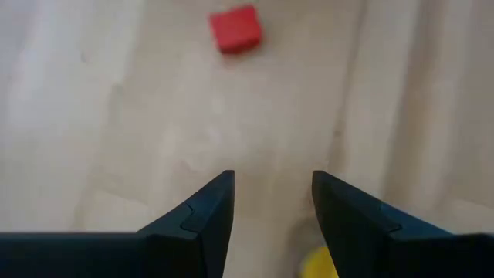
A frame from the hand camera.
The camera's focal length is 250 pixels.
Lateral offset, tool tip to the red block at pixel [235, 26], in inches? 0.8 left
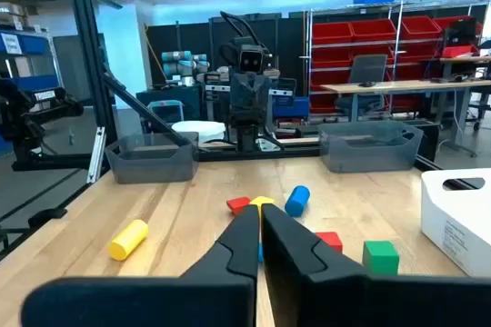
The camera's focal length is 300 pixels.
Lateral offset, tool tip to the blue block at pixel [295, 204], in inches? 3.7 right
